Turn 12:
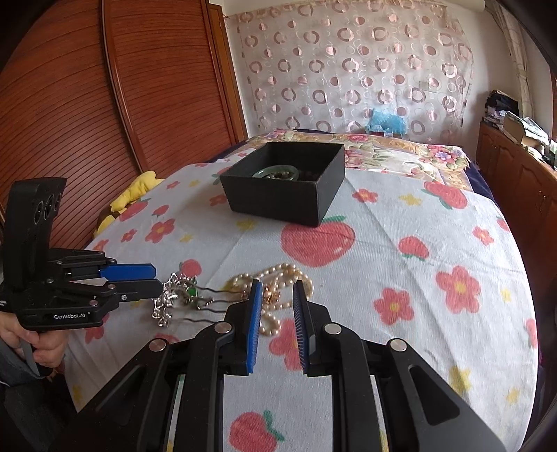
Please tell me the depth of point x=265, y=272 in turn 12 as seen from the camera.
7.7 in
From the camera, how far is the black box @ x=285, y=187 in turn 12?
8.7 in
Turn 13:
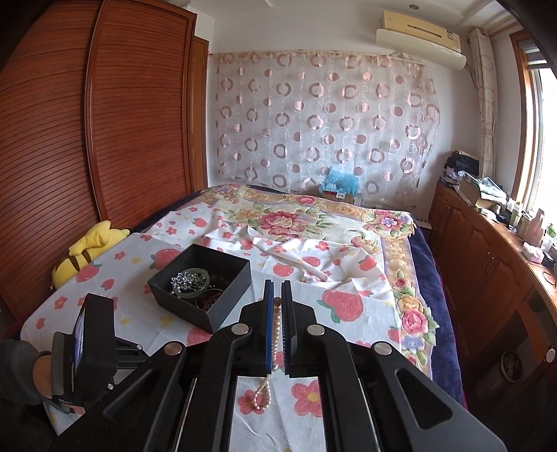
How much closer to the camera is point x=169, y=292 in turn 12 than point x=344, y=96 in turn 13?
55.6 in
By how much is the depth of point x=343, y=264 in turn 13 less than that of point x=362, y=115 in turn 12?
33.9 in
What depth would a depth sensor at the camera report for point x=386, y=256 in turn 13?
37.0 in
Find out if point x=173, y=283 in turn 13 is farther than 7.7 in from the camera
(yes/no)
yes
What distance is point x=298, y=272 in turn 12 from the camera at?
7.5 in
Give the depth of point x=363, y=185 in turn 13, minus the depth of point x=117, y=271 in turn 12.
69.9 in
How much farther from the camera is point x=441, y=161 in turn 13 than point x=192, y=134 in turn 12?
18.9 in
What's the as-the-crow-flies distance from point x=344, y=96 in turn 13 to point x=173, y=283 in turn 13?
79.1 in
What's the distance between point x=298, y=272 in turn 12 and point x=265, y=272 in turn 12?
1.2 in
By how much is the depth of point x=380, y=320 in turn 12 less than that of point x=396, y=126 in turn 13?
55.4 in
